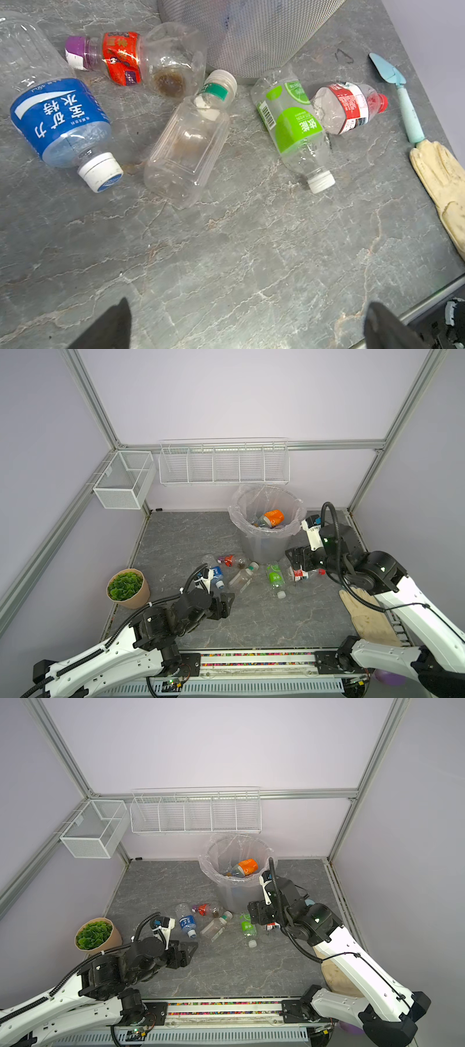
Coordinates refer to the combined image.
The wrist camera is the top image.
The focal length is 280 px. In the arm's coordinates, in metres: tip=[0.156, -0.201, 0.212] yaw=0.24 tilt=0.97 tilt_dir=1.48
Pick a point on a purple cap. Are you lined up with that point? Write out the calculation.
Purple cap: pixel (75, 50)
Spot straight below the gripper: (143, 309)
Error right in the image ≈ -0.103 m
Error up in the image ≈ 0.228 m
Image right, in the arm's axes = (cos(yaw), sin(yaw)) = (cos(0.24), sin(0.24)) = (0.971, 0.238)
Image up, in the arm's axes = (-sin(yaw), cos(yaw)) = (-0.238, 0.971)
Move = error right × image right + error up × image up = -0.103 × (0.971, 0.238) + 0.228 × (-0.238, 0.971) = (-0.154, 0.197) m
Goal = tip + move = (0.156, -0.201) + (-0.154, 0.197) = (0.002, -0.004) m
Length of the move = √((-0.154)² + 0.197²) = 0.250 m
Lined up (within 0.02 m)? 0.250 ≥ 0.02, so no
